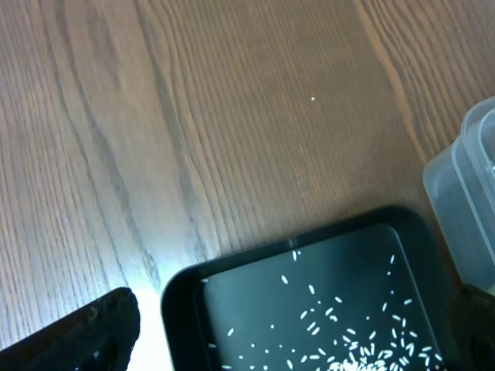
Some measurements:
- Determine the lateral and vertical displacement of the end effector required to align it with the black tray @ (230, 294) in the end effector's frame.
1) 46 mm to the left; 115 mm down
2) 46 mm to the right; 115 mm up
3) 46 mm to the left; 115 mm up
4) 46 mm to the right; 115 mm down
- 1) 46 mm to the left; 115 mm down
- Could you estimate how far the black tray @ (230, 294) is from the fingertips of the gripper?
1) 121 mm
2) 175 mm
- 2) 175 mm
